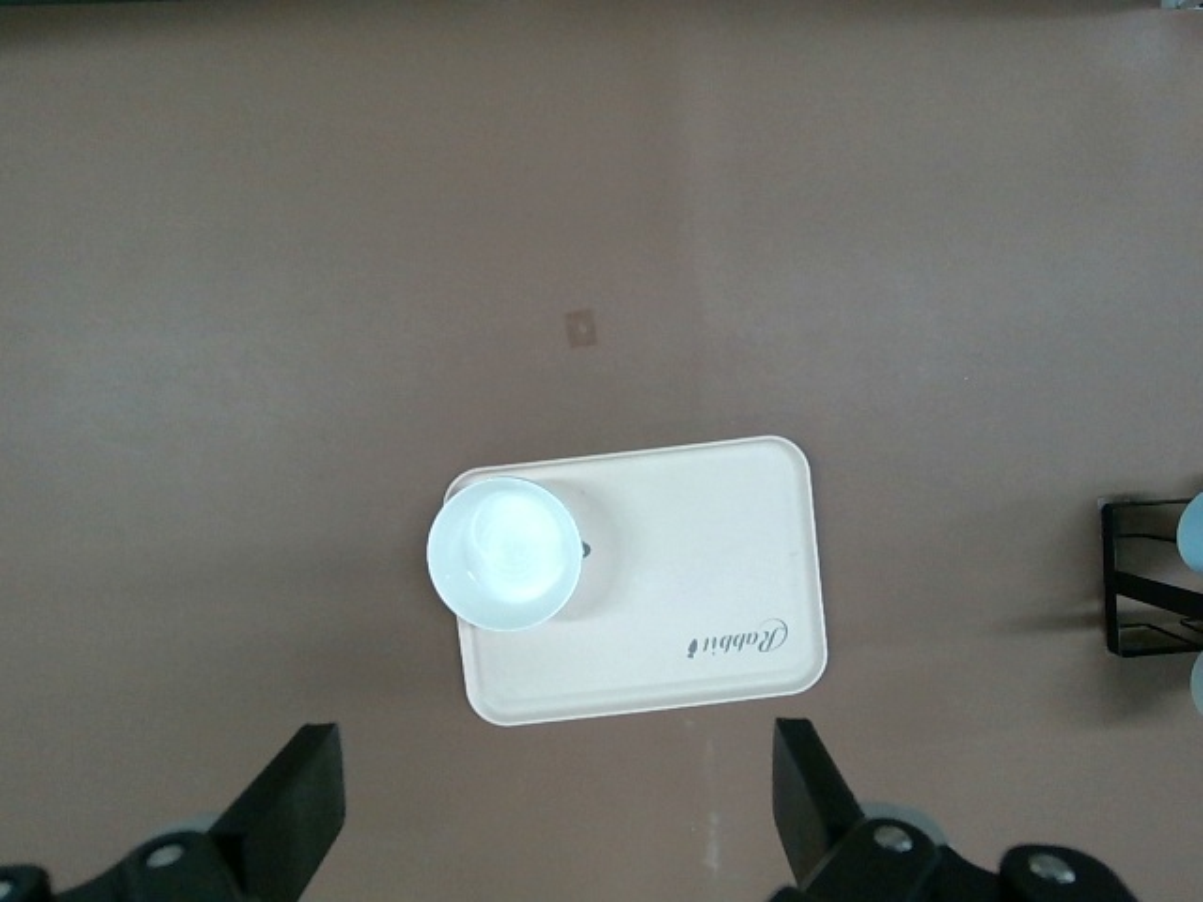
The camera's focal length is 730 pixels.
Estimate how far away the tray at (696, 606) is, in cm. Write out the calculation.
Actual size ≈ 21.9 cm
Opposite edges: (623, 454), (651, 710)
Size in pixels = sqrt((651 - 623)^2 + (710 - 454)^2) = 258 px
Depth = focal length * actual size / size in pixels = 730 * 21.9 / 258 = 62.0 cm
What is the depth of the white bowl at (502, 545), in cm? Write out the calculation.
Actual size ≈ 11.9 cm
Opposite edges: (427, 554), (581, 554)
Size in pixels = 581 - 427 = 154 px
Depth = focal length * actual size / size in pixels = 730 * 11.9 / 154 = 56.4 cm
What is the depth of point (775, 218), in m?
0.602
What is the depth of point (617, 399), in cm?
60.9
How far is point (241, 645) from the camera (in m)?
0.617
